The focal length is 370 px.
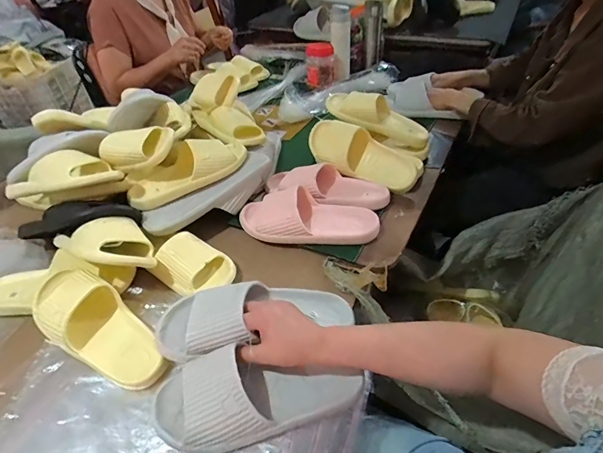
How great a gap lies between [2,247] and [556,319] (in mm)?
1098

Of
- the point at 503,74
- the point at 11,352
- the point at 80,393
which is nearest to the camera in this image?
the point at 80,393

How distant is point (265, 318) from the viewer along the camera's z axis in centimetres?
47.0

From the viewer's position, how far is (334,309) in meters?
0.567

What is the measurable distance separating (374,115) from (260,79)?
62.6 centimetres

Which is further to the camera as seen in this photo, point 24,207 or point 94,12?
point 94,12

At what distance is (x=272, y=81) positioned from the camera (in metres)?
1.346

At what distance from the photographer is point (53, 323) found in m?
0.528

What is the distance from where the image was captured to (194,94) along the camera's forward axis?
0.967 m

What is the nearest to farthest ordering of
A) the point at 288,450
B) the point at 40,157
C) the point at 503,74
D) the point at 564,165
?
1. the point at 288,450
2. the point at 40,157
3. the point at 564,165
4. the point at 503,74

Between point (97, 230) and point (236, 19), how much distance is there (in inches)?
78.46

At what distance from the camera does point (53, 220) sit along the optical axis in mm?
668

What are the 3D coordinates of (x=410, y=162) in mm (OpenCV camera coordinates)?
(234, -138, 801)

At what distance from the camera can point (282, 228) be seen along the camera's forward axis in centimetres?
67.7

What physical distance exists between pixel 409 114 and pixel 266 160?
50.3 centimetres

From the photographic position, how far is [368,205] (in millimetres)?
749

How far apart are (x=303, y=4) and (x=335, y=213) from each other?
122.7cm

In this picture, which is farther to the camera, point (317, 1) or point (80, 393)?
point (317, 1)

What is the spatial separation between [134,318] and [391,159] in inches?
22.43

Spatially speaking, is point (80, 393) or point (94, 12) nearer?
point (80, 393)

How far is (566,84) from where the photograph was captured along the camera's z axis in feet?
2.591

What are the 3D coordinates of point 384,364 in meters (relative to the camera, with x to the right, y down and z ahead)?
(0.097, 0.161, 0.436)

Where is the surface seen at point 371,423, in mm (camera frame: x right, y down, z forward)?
(108, 304, 578)
